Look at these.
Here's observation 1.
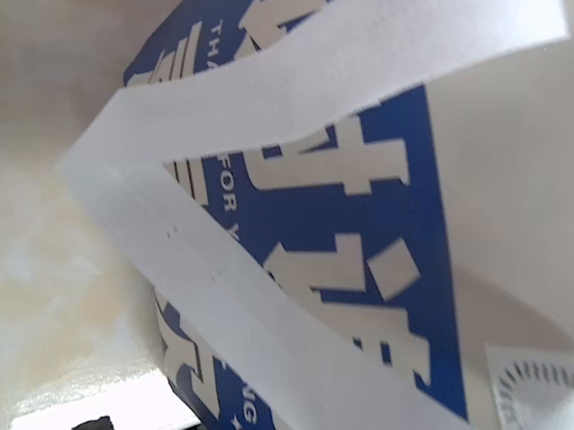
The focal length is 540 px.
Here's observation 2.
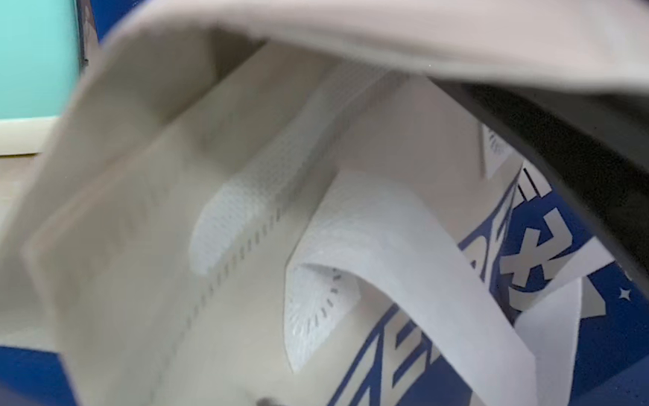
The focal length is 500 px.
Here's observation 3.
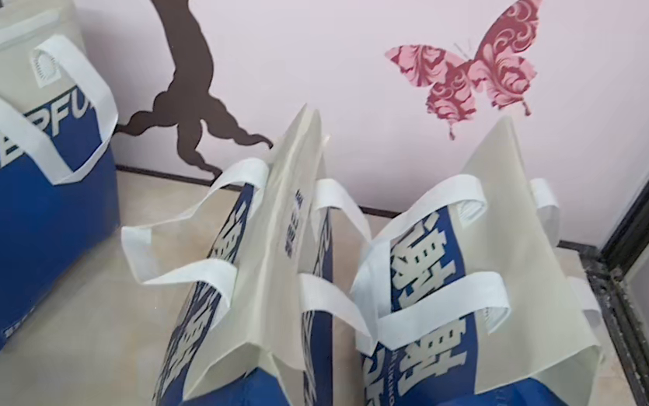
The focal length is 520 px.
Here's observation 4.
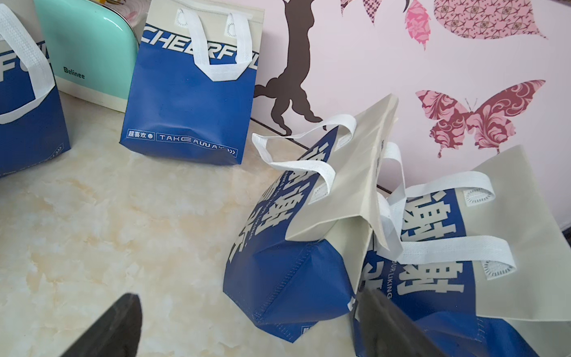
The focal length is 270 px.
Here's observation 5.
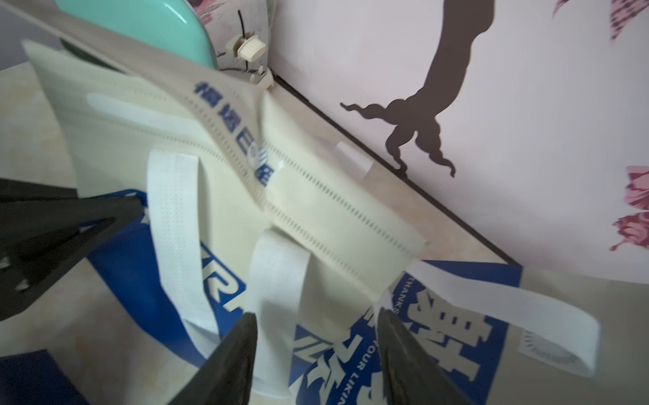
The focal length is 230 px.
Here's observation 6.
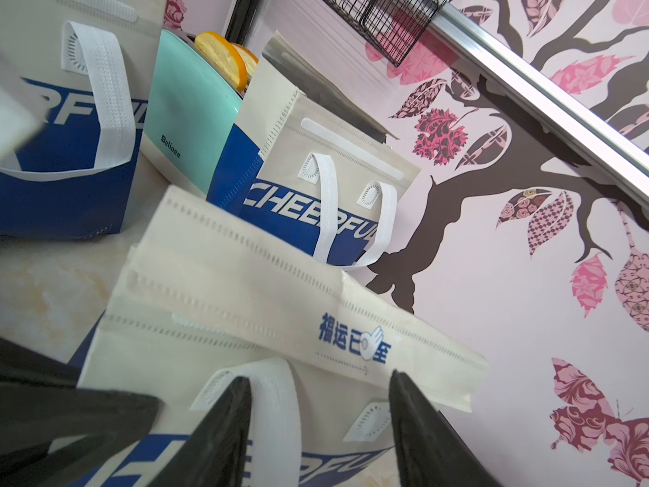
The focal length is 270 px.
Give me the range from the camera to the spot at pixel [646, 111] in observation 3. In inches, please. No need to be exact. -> 25
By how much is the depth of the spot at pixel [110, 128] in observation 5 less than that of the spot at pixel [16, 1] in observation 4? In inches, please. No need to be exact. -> 6
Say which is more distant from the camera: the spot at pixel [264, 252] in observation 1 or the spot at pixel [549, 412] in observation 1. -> spot at pixel [264, 252] in observation 1
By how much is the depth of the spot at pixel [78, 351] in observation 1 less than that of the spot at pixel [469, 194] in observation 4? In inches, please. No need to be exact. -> 3
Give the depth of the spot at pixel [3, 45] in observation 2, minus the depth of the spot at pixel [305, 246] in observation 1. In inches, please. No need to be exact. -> 5
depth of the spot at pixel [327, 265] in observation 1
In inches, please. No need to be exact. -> 6
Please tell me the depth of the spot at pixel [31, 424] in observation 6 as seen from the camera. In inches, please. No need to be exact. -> 3
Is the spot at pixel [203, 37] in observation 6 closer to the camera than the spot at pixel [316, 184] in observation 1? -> nope
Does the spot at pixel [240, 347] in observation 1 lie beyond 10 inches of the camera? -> nope
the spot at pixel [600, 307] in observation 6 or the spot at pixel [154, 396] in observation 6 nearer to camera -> spot at pixel [154, 396] in observation 6
